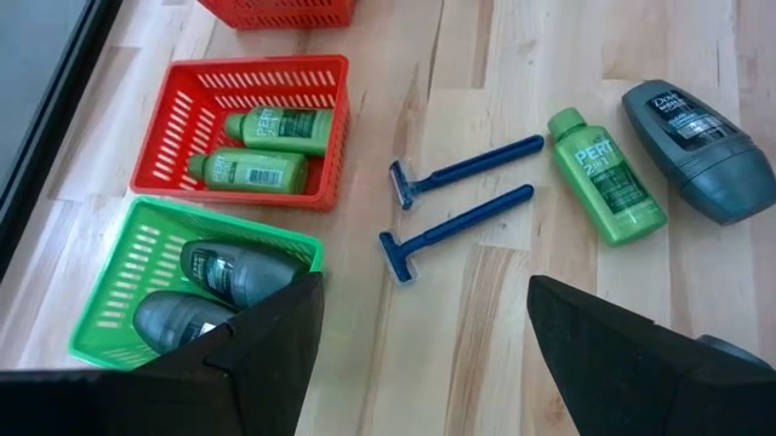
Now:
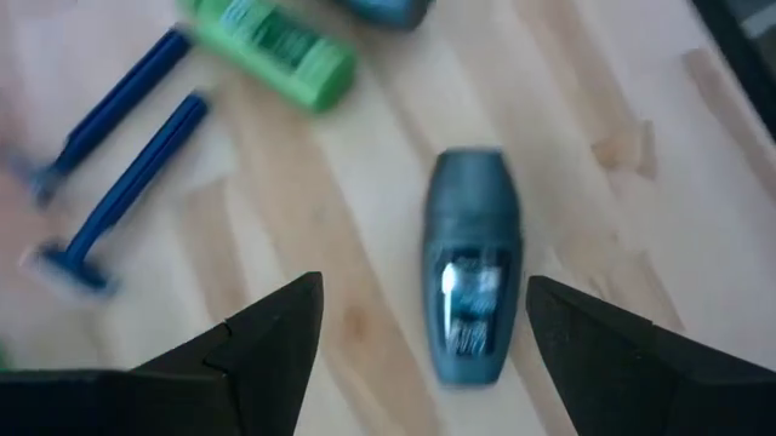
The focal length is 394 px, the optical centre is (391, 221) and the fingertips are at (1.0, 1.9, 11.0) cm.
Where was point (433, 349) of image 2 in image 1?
out of view
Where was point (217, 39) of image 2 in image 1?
[567, 162]
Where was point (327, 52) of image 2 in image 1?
[647, 213]
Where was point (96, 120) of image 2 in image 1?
[458, 171]
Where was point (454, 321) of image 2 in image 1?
out of view
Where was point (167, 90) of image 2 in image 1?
[508, 171]
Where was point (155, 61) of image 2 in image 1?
[516, 151]
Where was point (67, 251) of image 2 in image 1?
[399, 246]
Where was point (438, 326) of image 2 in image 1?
out of view
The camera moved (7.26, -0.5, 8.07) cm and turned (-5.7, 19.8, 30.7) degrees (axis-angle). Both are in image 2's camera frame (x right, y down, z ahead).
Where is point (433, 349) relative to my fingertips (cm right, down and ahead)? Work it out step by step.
Match in image 1: out of view, so can't triangulate
Estimated depth ≈ 17.8 cm
Right of the camera = (x − centre x) × depth / focal length = (433 − 391) × 17.8 / 394 = 1.9 cm
Down from the camera = (y − centre y) × depth / focal length = (349 − 221) × 17.8 / 394 = 5.8 cm
From the fingertips = (right, down, depth) − fingertips = (1.9, 5.8, 17.8) − (1.0, 1.9, 11.0) = (0.9, 3.9, 6.8) cm
Between the fingers? no
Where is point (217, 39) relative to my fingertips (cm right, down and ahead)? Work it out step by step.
Match in image 1: (567, 162)
Lens distortion: small
Without the rotation = (567, 162) rotated by (5.7, -19.8, -30.7) degrees = (368, 84)
Disparity in x = 368 − 217 = 151 px
Pixels from centre = 368 − 391 = -23 px
Depth = (focal length × move right − pixels from centre × move ahead) / disparity = (394 × 7.26 − (-23) × 8.07) / 151 = (2860.44 − (-185.61)) / 151 = 3046.05 / 151 = 20.2 cm
Right of the camera ≈ -9.0 cm
Down from the camera ≈ -9.5 cm
From the fingertips = (right, down, depth) − fingertips = (-9.0, -9.5, 20.2) − (1.0, 1.9, 11.0) = (-10.0, -11.4, 9.2) cm
Between the fingers? no
